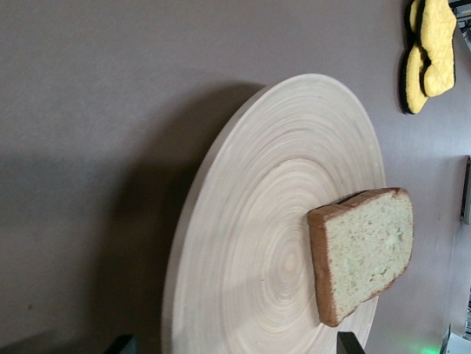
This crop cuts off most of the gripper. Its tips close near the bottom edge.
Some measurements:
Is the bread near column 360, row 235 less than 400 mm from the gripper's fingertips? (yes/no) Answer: Yes.
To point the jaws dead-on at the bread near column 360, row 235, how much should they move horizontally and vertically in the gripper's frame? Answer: 107 mm to the right and 26 mm up.
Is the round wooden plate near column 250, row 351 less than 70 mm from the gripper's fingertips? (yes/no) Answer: No.
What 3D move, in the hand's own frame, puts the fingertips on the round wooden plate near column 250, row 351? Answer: 3 mm to the right, 49 mm down and 82 mm forward.
